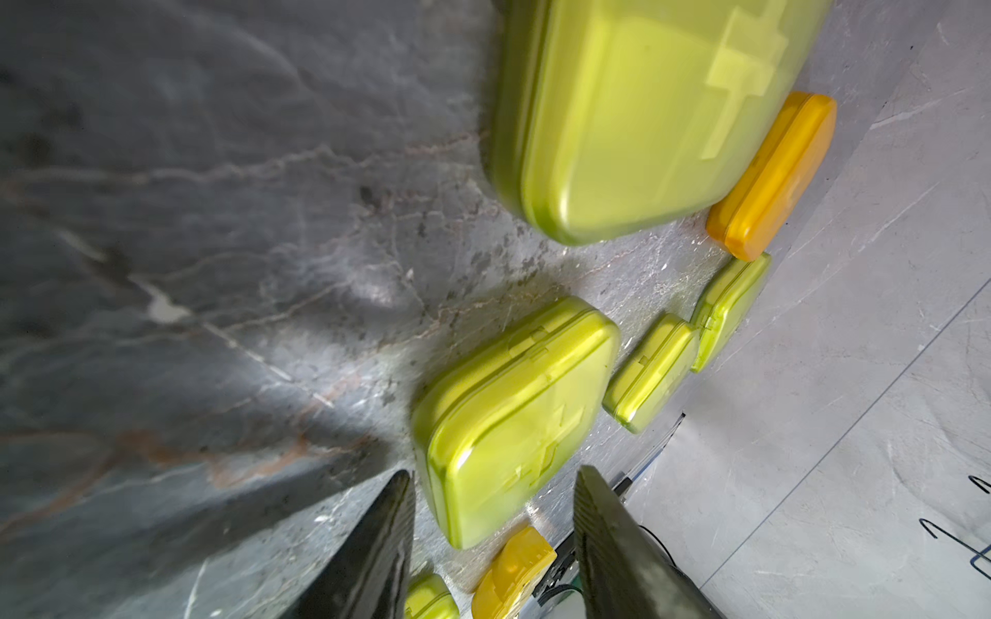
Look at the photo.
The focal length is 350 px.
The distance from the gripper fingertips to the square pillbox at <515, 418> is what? 22 mm
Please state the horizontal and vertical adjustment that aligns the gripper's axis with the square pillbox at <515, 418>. right: 5 mm; up: 21 mm
